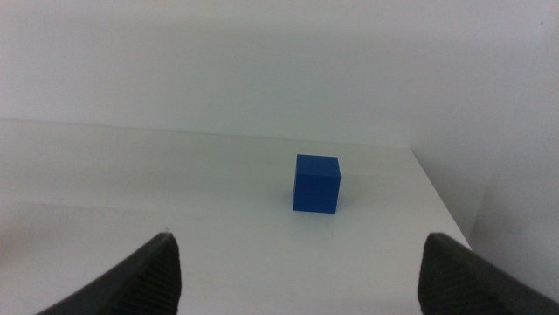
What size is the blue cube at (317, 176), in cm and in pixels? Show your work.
True size ~ 6.6 cm
Edge pixels: (315, 211), (319, 155)
Size in pixels = sqrt((319 - 315)**2 + (211 - 155)**2) = 56 px
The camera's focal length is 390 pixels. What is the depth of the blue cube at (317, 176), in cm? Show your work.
Distance from the camera = focal length * true size / size in pixels = 390 * 6.6 / 56 = 46.0 cm
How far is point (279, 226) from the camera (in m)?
0.441
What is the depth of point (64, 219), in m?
0.417
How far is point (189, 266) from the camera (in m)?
0.372
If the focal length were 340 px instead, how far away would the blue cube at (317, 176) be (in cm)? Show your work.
Distance from the camera = focal length * true size / size in pixels = 340 * 6.6 / 56 = 40.1 cm
